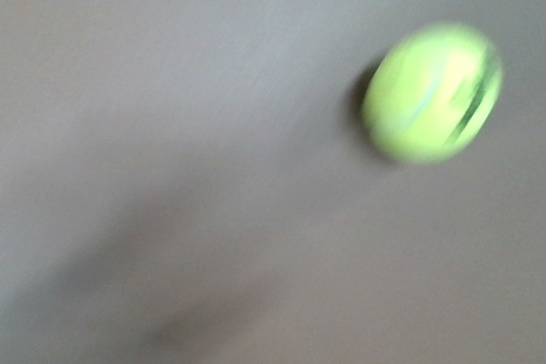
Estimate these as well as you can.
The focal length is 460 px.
[request] Does the yellow-green tennis ball have a width larger than 20 cm?
[reply] Nope
